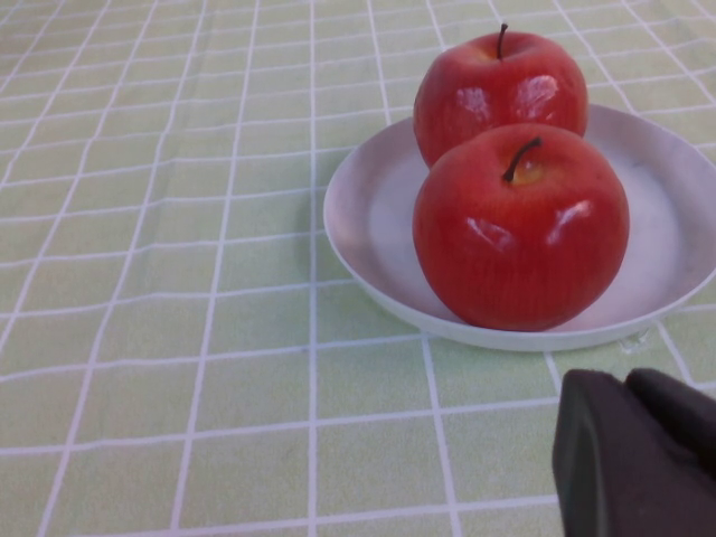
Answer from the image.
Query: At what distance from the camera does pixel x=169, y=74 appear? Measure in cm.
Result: 50.2
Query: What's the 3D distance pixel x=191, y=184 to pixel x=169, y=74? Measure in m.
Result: 0.153
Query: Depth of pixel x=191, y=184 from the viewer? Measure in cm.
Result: 39.1
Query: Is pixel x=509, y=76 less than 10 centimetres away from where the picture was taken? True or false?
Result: false
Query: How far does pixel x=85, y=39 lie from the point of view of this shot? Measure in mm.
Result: 571
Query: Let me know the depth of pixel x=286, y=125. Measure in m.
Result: 0.428
